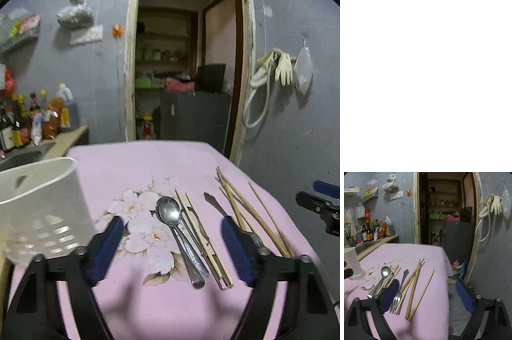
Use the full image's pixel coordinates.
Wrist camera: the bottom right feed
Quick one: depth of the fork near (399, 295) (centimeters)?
18

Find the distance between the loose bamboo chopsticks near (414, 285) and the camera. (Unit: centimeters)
21

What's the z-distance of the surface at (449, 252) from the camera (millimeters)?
1289

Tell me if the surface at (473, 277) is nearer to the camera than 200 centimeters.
yes

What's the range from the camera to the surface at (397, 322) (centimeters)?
12

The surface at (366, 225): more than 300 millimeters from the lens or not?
yes

